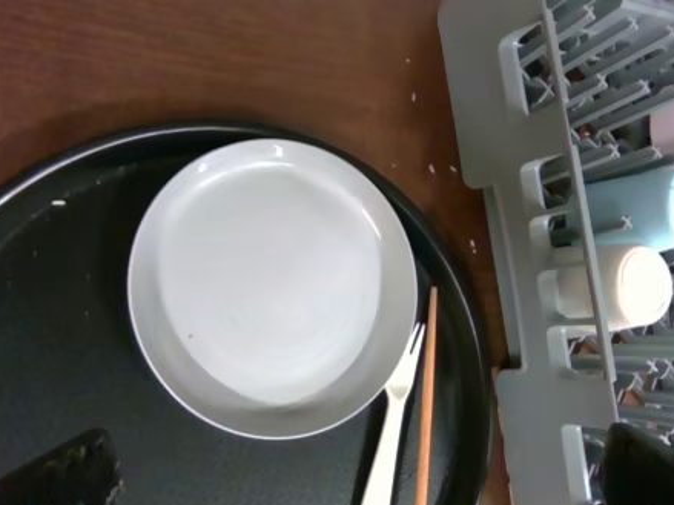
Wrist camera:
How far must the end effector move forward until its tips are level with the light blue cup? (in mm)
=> 285mm
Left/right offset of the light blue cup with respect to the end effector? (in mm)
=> right: 221mm
